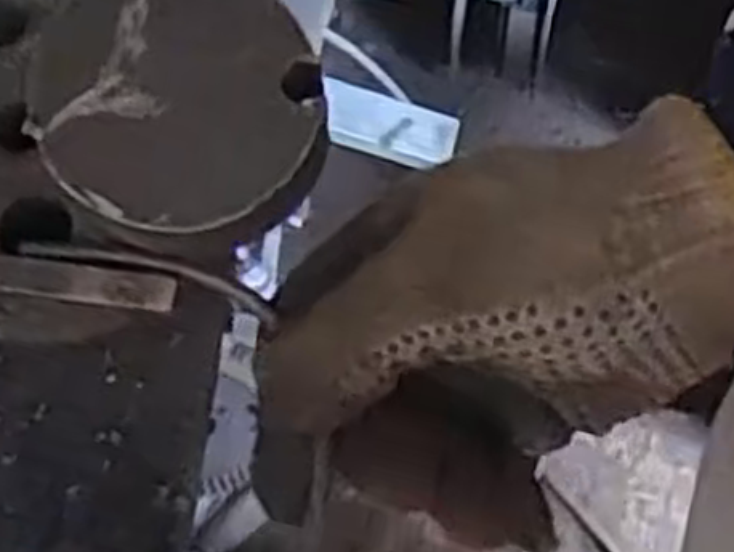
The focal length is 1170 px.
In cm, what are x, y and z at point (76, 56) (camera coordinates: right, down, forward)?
(-7.3, -5.5, 29.3)

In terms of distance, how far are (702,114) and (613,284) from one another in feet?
0.169

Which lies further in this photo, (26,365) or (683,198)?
(26,365)

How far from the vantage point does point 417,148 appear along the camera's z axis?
41.21 inches

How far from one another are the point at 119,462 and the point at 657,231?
17.1cm

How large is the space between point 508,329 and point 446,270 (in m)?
0.020

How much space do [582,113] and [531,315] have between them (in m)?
1.068

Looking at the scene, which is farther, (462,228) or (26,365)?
(26,365)

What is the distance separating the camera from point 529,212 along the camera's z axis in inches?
10.74

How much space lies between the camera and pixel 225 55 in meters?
0.291

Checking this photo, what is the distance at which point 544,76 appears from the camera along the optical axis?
1.289 m

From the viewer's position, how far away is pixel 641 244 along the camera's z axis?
0.900 feet

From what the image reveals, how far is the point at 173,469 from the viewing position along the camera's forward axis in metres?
0.347

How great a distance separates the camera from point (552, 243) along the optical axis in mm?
270

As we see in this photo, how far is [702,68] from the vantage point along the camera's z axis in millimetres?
1312

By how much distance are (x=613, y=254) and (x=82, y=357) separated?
166 mm

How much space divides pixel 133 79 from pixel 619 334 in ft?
0.439

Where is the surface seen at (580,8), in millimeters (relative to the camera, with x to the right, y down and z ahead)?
(235, -292, 1259)

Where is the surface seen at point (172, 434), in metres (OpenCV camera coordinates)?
(-0.056, 0.046, 0.350)

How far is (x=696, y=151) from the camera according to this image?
281 mm
